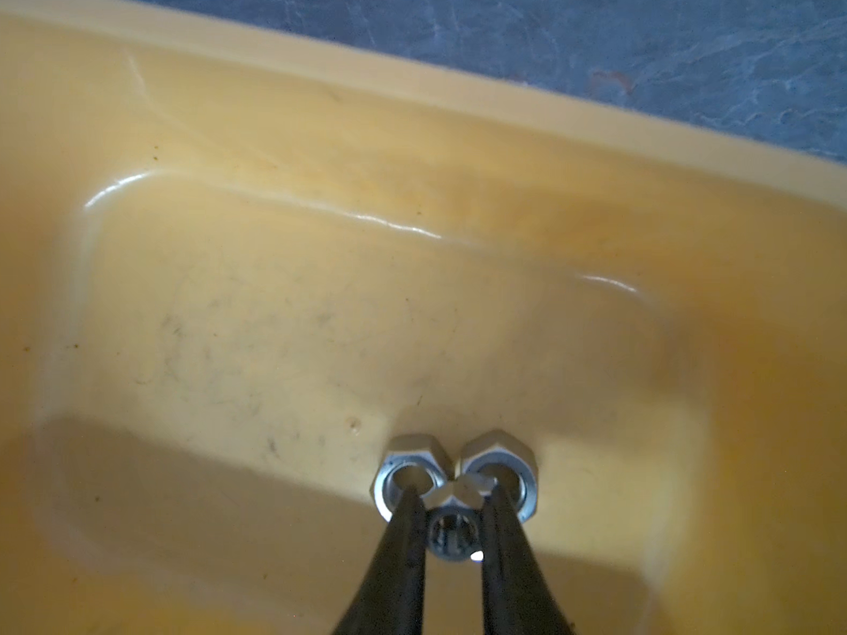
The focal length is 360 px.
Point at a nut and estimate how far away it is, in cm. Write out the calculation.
Location: (411, 451)
Edge pixels: (370, 491), (442, 448)
Apparent size = sqrt((442 - 370)**2 + (491 - 448)**2) = 84 px
True size ~ 2.6 cm
Depth = focal length * true size / apparent size = 360 * 2.6 / 84 = 11.1 cm
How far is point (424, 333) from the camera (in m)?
0.116
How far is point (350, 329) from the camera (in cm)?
11.7
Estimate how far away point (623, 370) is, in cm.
11.4
